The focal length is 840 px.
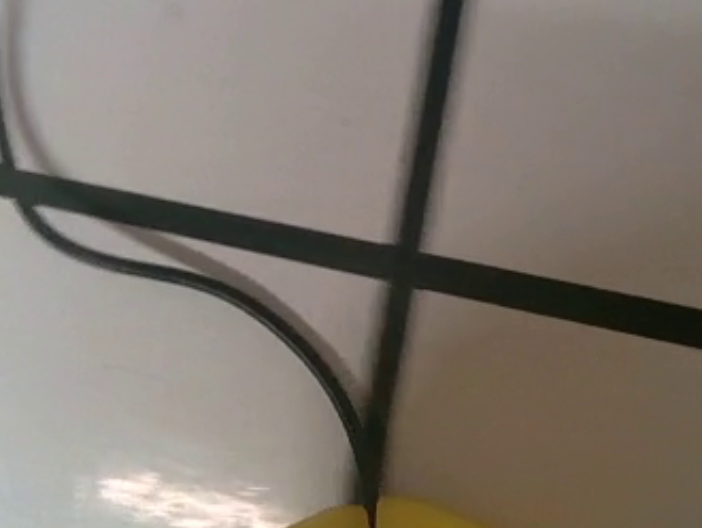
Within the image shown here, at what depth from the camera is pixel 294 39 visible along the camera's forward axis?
0.301 feet

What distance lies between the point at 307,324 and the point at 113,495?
0.034 meters

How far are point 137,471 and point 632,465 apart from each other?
0.190 ft

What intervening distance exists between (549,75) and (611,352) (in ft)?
0.095

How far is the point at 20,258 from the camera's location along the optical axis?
10.5 centimetres

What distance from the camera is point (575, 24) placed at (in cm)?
8.3

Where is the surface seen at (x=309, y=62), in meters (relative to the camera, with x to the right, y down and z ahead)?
(-0.005, -0.022, 0.092)

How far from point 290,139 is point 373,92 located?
0.035ft

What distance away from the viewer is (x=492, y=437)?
3.57 inches

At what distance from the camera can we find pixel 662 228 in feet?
0.274

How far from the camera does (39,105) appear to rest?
0.333ft

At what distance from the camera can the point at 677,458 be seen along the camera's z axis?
0.086 m

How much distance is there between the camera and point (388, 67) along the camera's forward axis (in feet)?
0.293

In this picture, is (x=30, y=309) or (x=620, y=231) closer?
(x=620, y=231)

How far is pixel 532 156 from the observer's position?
86mm

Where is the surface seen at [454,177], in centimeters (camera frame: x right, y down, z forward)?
(1.1, -0.9, 8.9)

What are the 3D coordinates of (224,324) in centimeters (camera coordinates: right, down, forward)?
(-1.5, 0.7, 9.8)

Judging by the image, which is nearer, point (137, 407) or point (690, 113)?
point (690, 113)

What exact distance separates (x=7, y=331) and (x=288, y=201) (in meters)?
0.042
